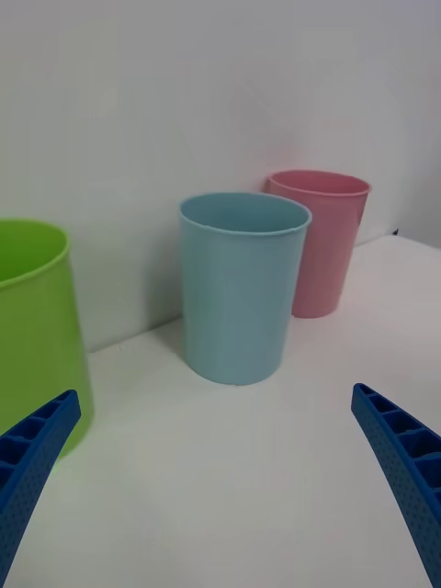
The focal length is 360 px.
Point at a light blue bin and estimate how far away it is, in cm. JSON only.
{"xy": [241, 290], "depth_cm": 41.9}
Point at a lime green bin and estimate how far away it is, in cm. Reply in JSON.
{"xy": [33, 322], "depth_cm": 29.8}
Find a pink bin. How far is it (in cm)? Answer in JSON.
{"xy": [322, 239], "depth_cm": 56.3}
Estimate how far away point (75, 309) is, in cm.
36.2
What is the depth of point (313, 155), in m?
0.665
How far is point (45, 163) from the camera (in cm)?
40.1
